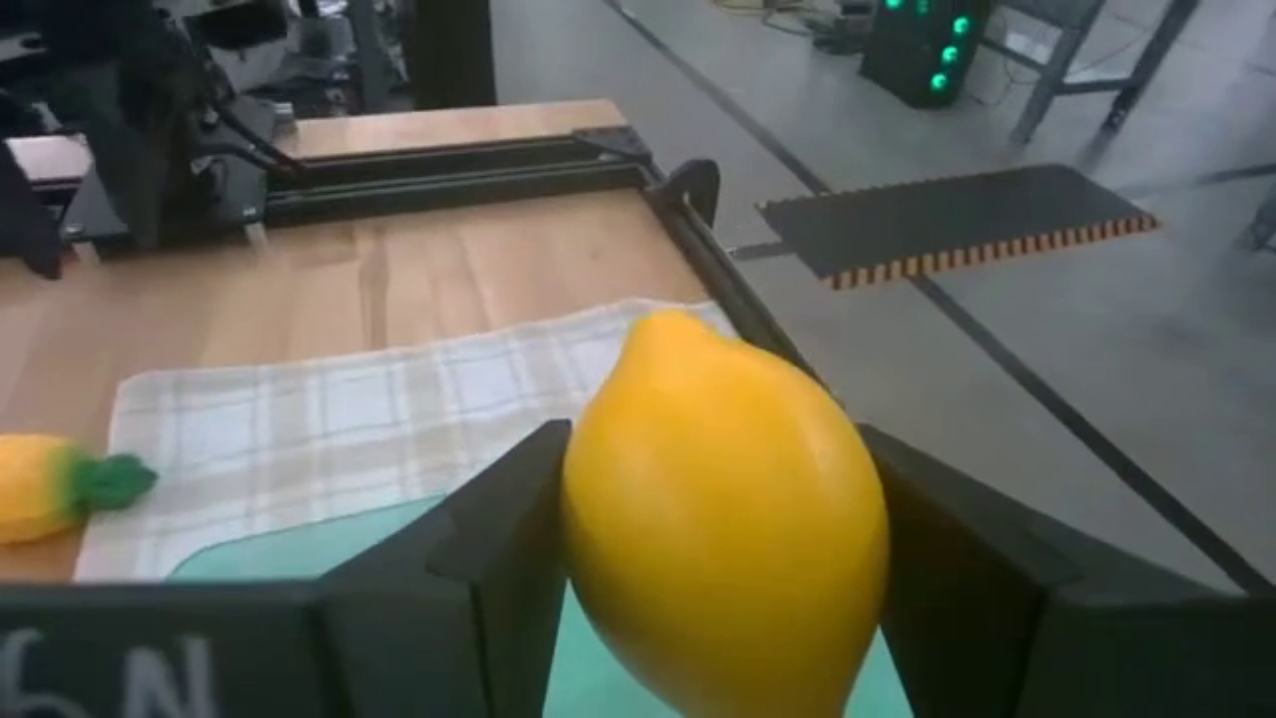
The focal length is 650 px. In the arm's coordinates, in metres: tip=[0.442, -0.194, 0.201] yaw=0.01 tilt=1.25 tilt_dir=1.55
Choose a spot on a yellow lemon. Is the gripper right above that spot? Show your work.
Yellow lemon: at (728, 523)
Spot straight below the gripper: (697, 462)
Error right in the image ~ -0.001 m
Error up in the image ~ -0.029 m
Image right, in the arm's axes = (cos(yaw), sin(yaw)) = (cos(0.01), sin(0.01)) = (1.000, 0.010)
Image up, in the arm's axes = (-sin(yaw), cos(yaw)) = (-0.010, 1.000)
Move = error right * image right + error up * image up = -0.001 * (1.000, 0.010) + (-0.029) * (-0.010, 1.000) = (-0.001, -0.029) m
New position = tip + move = (0.442, -0.194) + (-0.001, -0.029) = (0.441, -0.223) m
Distance to move = sqrt((-0.001)**2 + (-0.029)**2) = 0.029 m
Lined up (within 0.02 m)? 0.029 >= 0.02, so no
